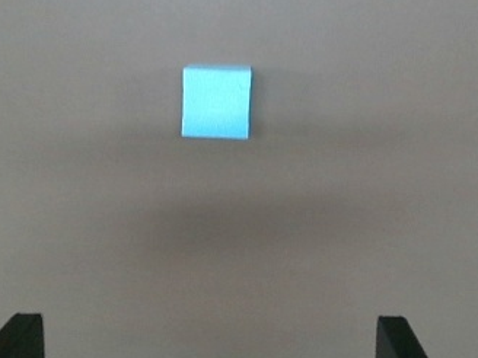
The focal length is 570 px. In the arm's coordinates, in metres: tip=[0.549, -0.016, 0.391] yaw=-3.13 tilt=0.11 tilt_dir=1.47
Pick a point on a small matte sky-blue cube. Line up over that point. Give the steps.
Small matte sky-blue cube: at (216, 92)
Where the gripper would land: (241, 102)
Error right in the image ≈ -0.023 m
Error up in the image ≈ 0.010 m
Image right, in the arm's axes = (cos(yaw), sin(yaw)) = (cos(-3.13), sin(-3.13)) = (-1.000, -0.012)
Image up, in the arm's axes = (-sin(yaw), cos(yaw)) = (0.012, -1.000)
Move = error right × image right + error up × image up = -0.023 × (-1.000, -0.012) + 0.010 × (0.012, -1.000) = (0.023, -0.010) m
Goal = tip + move = (0.549, -0.016) + (0.023, -0.010) = (0.572, -0.026) m
Distance to move = √(0.023² + (-0.010)²) = 0.025 m
Lined up already (within 0.02 m)? 0.025 ≥ 0.02, so no
